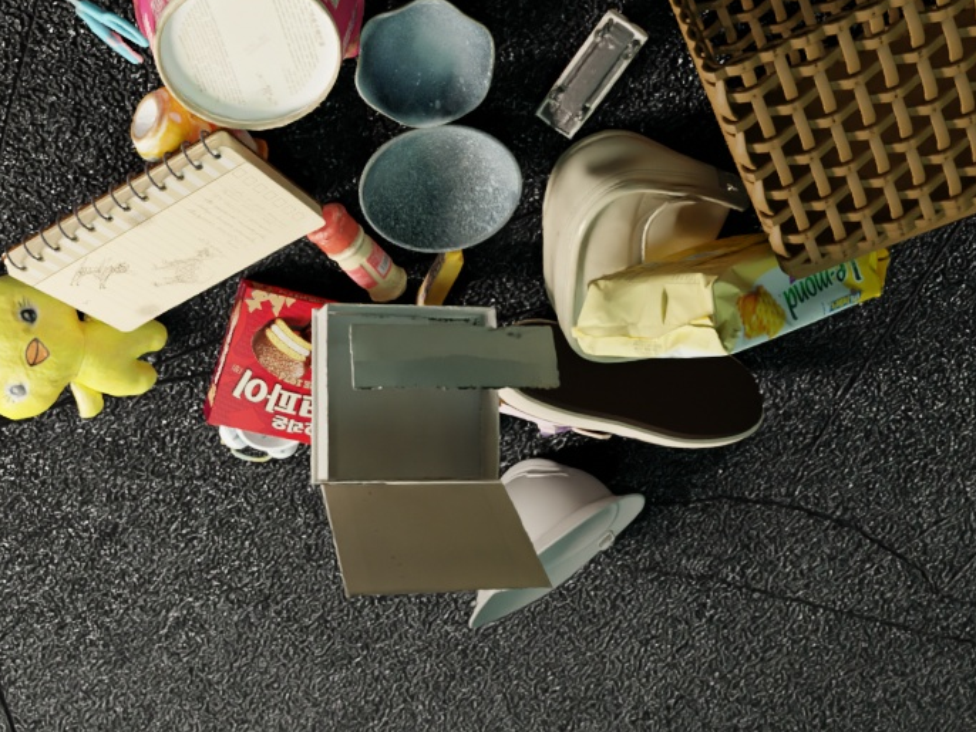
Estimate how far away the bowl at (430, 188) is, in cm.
111.1
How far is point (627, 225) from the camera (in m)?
1.111
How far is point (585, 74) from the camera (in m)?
1.050
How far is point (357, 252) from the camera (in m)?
1.156
